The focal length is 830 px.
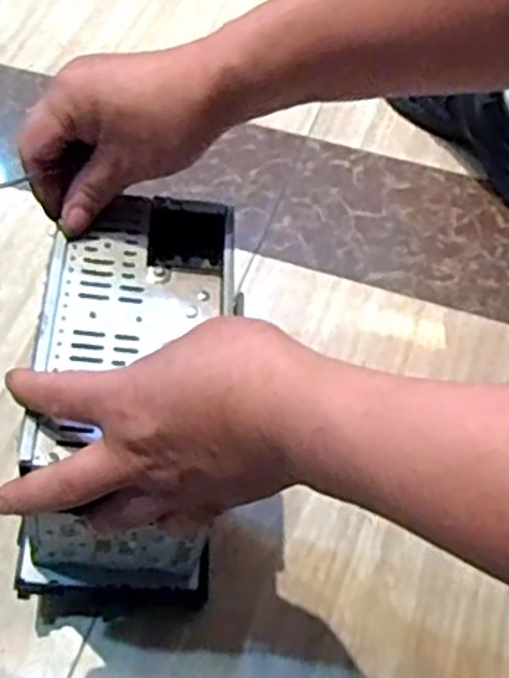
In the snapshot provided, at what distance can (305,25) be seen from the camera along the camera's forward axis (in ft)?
1.289

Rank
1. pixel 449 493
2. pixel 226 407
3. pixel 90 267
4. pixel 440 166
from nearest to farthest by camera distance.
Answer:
pixel 449 493
pixel 226 407
pixel 90 267
pixel 440 166

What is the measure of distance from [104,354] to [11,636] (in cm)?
24.0

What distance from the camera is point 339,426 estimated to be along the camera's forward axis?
11.88 inches

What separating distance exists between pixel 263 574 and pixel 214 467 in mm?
242

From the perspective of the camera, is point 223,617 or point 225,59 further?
point 223,617

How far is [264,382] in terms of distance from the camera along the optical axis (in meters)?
0.328

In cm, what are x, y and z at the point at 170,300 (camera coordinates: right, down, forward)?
(-4.6, -2.2, 45.6)

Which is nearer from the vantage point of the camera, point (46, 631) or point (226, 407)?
point (226, 407)

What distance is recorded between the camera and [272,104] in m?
0.425

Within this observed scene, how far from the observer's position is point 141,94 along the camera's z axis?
1.357 ft

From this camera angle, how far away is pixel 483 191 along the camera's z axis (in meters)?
0.761

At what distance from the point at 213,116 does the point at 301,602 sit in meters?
0.328

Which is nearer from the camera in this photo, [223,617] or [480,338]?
[223,617]

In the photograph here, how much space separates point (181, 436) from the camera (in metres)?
0.352

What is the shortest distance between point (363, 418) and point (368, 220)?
46.9 cm

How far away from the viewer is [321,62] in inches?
15.70

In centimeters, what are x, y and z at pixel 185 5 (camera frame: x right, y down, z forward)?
(-7.8, -37.7, 92.5)

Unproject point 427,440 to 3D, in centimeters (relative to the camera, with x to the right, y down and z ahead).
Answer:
(5.6, 3.3, 27.7)

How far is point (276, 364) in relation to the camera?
0.330 meters

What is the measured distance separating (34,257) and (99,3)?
1.159ft

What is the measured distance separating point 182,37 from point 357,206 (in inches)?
12.15

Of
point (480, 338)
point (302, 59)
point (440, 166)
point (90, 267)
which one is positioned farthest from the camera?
point (440, 166)
